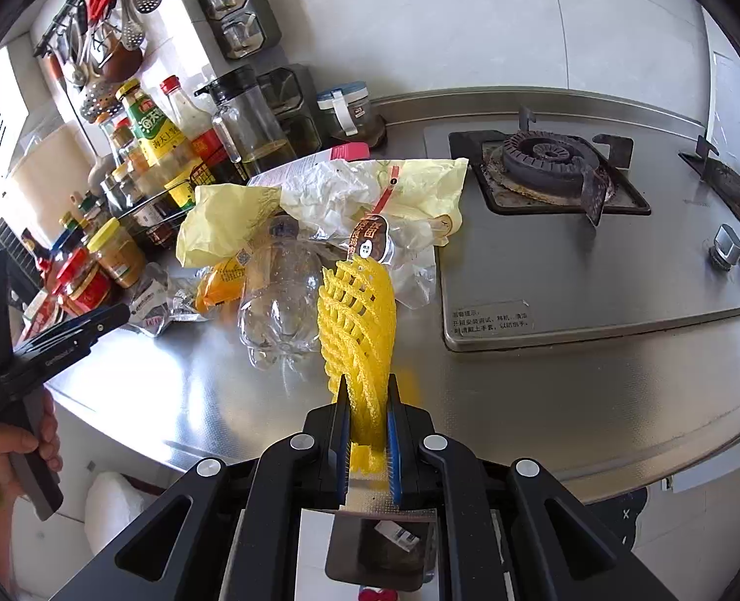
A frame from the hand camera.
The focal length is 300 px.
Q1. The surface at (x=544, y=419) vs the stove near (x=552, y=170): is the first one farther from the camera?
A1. No.

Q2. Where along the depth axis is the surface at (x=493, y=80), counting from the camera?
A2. Approximately 41.5 centimetres.

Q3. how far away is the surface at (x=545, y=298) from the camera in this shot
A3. Approximately 17.9 centimetres.

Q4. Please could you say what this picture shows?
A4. It shows a black gripper holding a yellow foam net above a kitchen counter cluttered with packaging, bottles and jars beside a gas stove.

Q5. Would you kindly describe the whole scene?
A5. A gripper holds a yellow foam mesh sleeve over a shiny metal kitchen counter. Behind it are a clear plastic bottle, crumpled wrappers and a crowd of sauce bottles and jars, with a gas cooktop to the right. A hand holding another black device is visible at the left edge.

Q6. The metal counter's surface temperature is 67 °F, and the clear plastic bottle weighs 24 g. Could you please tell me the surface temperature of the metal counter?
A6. The metal counter's surface temperature is 67 °F.

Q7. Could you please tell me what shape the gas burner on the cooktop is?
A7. Round, like a ring

